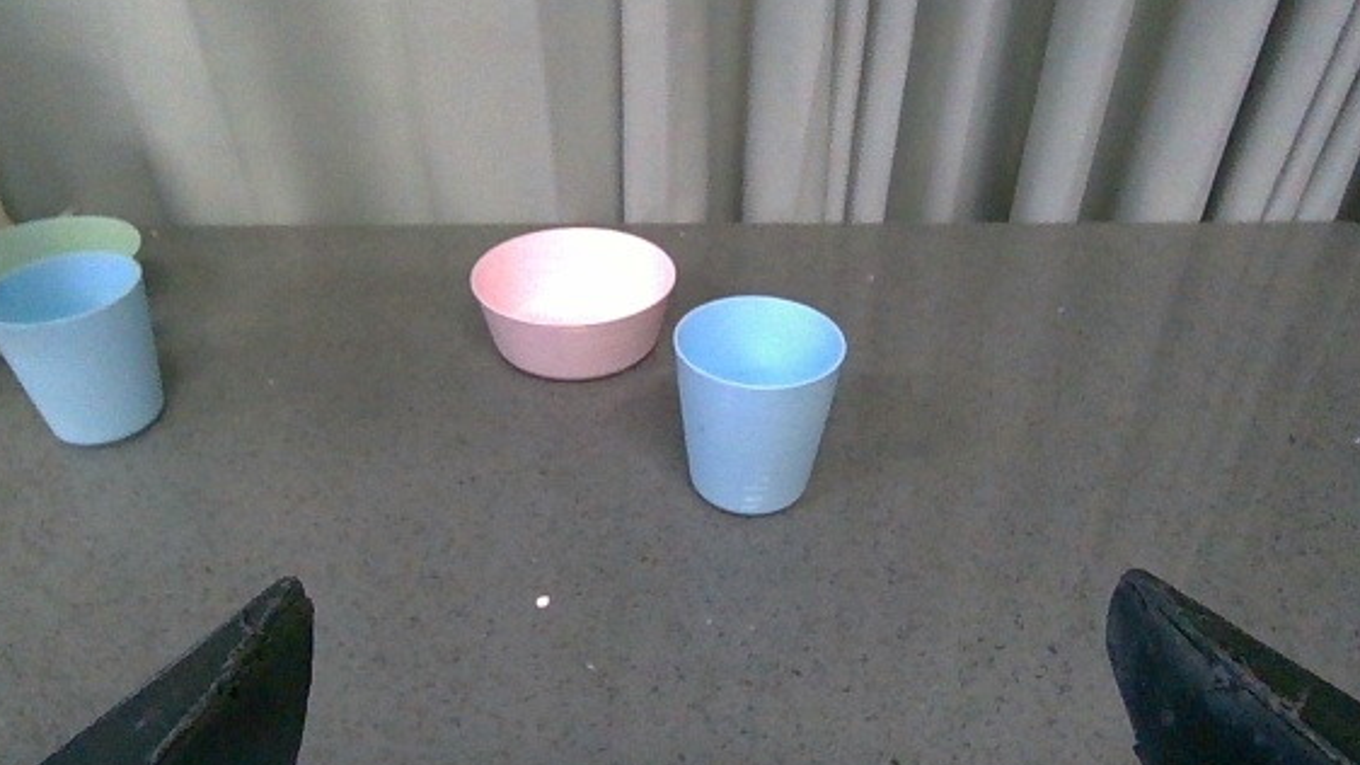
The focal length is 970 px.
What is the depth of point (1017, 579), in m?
0.423
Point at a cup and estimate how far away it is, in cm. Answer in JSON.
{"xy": [758, 359], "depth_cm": 47.9}
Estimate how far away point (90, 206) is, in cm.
77.2
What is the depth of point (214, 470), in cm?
49.4
